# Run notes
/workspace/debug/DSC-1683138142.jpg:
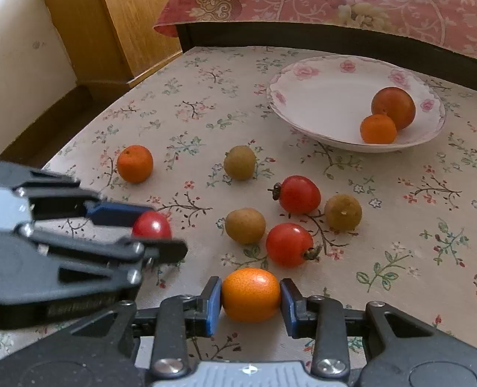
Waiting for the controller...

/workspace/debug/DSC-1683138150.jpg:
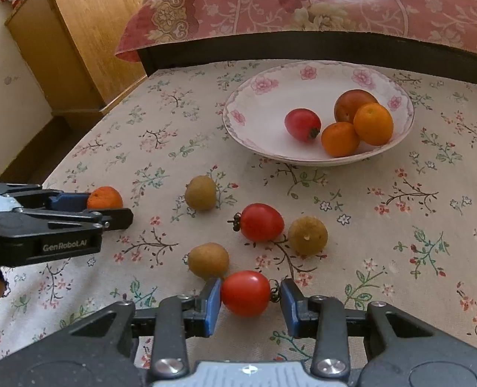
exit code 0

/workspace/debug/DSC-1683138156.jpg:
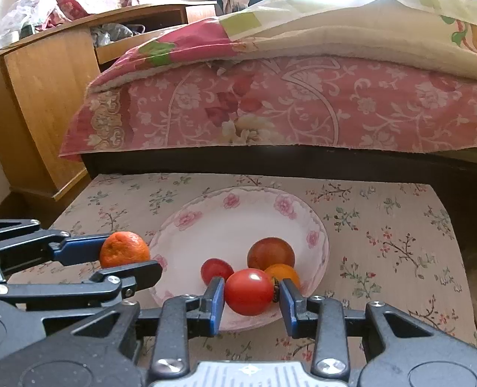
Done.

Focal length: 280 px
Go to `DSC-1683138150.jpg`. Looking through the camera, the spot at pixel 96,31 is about 665 mm away.
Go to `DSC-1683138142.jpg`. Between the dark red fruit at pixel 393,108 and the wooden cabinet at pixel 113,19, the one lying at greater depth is the wooden cabinet.
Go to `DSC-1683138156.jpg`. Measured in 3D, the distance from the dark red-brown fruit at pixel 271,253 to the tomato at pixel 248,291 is 105 mm.
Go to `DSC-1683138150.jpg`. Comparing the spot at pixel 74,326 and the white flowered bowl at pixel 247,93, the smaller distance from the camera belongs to the spot at pixel 74,326.
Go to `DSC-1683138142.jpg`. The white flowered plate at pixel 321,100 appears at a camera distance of 281 mm.
